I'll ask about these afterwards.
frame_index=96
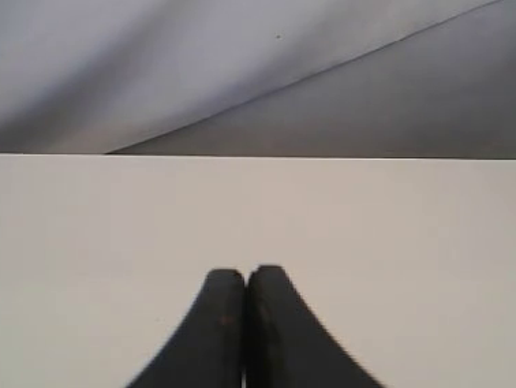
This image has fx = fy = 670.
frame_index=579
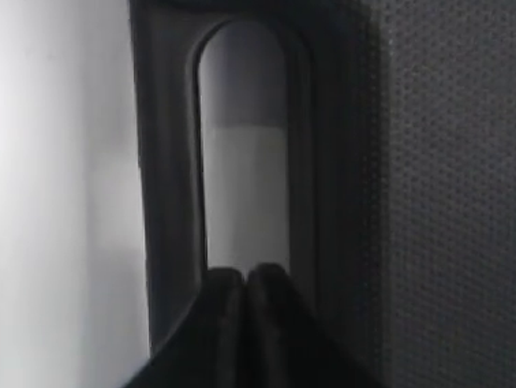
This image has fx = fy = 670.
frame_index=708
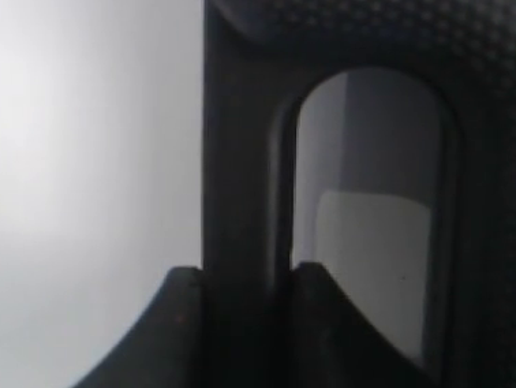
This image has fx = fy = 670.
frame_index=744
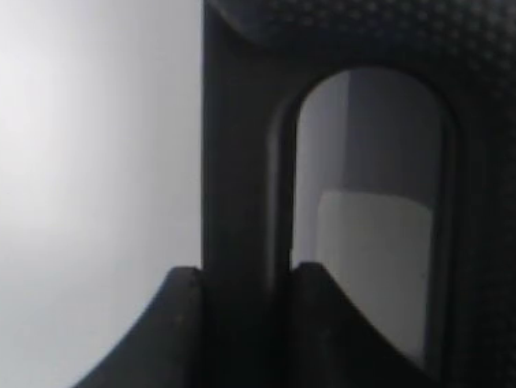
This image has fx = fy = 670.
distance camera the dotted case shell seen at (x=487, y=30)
3.2 inches.
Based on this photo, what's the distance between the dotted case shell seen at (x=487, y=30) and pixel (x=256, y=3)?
1.1 inches.
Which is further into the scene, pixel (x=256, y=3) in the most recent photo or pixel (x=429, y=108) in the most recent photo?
Pixel (x=429, y=108) in the most recent photo.
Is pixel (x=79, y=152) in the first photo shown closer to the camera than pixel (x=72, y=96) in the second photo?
No.
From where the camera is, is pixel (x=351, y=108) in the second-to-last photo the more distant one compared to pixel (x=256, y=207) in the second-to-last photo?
Yes.
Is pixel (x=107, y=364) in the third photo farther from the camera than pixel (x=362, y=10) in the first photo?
No.
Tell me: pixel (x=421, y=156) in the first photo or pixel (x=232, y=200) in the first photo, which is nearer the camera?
Pixel (x=232, y=200) in the first photo.
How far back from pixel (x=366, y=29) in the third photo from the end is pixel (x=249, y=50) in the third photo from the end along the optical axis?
1.9 inches.
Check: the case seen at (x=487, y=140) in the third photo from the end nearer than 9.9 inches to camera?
Yes.
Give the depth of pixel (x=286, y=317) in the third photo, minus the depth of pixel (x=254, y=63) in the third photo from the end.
-2.8 inches.
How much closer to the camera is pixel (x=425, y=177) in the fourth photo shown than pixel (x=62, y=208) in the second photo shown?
1.8 inches.
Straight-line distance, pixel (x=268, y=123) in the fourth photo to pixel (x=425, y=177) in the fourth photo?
2.0 inches.
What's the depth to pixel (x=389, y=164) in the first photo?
27.7 inches.
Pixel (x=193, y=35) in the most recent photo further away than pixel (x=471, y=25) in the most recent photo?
Yes.
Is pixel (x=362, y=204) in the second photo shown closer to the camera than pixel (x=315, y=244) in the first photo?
Yes.
